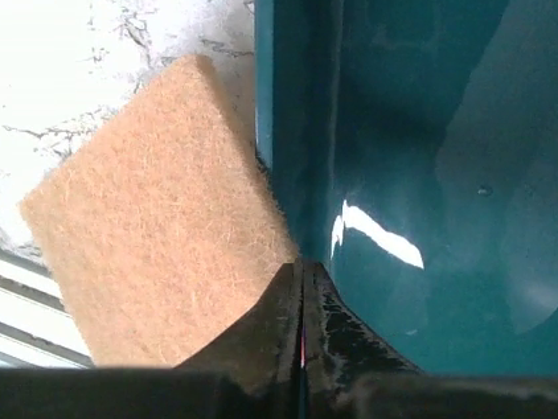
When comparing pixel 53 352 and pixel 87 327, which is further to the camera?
pixel 53 352

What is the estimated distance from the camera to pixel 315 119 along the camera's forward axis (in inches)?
8.14

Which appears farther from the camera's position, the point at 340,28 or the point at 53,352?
the point at 53,352

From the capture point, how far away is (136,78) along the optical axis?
0.23 metres

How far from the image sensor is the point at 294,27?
0.547ft

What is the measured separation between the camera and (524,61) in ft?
0.63

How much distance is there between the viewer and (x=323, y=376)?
0.07 m

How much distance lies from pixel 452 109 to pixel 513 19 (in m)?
0.04

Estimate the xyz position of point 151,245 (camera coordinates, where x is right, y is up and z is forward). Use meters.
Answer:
(-0.043, -0.012, 0.177)

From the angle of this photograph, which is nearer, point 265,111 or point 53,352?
point 265,111

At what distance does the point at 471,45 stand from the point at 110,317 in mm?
169

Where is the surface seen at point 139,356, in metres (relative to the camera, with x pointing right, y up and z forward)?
(-0.050, -0.053, 0.190)

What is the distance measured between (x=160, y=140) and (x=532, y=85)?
140mm

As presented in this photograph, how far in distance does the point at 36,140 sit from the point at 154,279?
109 millimetres

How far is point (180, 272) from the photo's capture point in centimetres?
17.4

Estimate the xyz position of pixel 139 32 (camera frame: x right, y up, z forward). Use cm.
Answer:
(-5.7, 7.3, 21.7)

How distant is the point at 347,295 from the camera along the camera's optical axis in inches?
9.49

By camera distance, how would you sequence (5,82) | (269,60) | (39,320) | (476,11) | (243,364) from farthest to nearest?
(39,320), (5,82), (476,11), (269,60), (243,364)

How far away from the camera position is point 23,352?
29.1cm

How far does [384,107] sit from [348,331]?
0.14 m

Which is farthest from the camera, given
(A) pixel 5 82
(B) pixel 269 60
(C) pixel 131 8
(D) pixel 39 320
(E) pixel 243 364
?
(D) pixel 39 320

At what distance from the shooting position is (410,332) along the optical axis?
0.793 ft

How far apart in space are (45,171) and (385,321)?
17.4cm
